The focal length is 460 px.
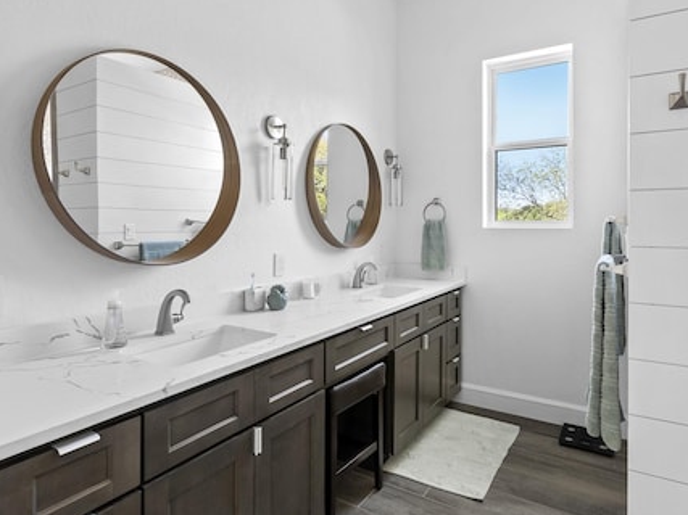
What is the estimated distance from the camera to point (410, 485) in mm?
2290

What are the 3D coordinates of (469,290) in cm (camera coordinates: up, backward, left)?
(-23, -322, -89)

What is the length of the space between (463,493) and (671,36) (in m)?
2.02

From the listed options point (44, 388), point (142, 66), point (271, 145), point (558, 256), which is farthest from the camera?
point (558, 256)

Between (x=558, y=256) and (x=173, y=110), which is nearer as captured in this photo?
(x=173, y=110)

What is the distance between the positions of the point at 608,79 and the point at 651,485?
2300mm

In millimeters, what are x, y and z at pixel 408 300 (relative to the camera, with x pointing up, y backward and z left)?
(-224, -2456, -350)

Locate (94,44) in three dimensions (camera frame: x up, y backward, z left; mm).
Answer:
(757, -1600, 880)

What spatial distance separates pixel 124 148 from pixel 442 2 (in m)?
2.56

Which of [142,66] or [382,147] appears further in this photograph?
[382,147]

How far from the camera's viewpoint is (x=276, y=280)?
2398 millimetres

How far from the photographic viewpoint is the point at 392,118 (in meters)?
3.39

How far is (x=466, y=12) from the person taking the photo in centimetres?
309

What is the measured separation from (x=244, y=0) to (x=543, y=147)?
2.05 meters

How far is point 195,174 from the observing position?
1963 mm

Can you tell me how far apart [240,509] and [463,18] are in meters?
3.18

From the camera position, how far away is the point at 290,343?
1.60 metres

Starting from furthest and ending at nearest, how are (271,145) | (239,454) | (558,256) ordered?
1. (558,256)
2. (271,145)
3. (239,454)

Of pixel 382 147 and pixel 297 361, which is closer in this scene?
pixel 297 361

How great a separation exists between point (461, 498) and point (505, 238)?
1.62 meters

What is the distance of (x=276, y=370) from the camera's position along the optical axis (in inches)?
61.5

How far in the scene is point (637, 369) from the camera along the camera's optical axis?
1.28 meters

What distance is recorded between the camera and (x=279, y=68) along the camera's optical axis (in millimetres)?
2365
